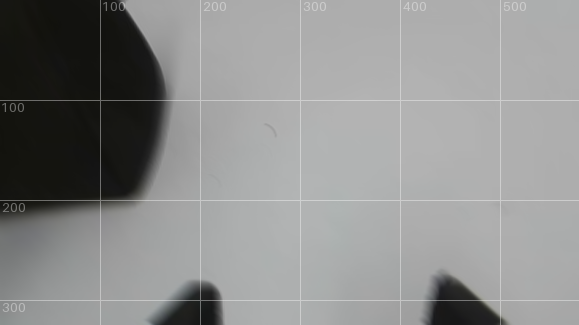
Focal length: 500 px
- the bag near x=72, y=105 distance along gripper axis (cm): 26
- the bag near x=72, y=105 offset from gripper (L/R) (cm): left: 17
